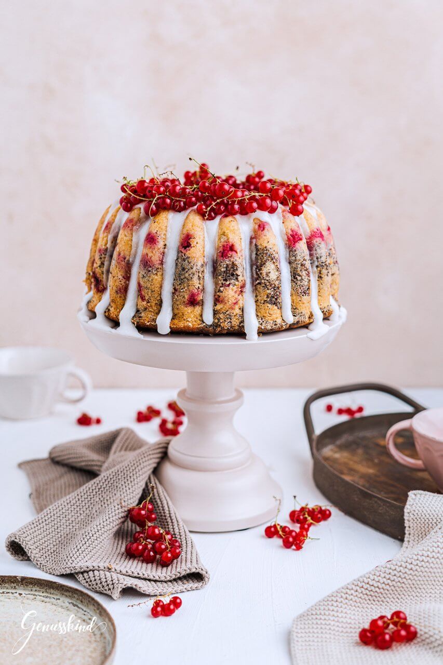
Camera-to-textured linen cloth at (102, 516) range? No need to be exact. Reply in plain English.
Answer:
Somewhere near 91 cm.
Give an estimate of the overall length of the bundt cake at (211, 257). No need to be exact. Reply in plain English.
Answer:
That's around 21 cm.
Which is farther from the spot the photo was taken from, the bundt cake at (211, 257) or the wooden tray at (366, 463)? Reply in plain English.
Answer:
My answer is the wooden tray.
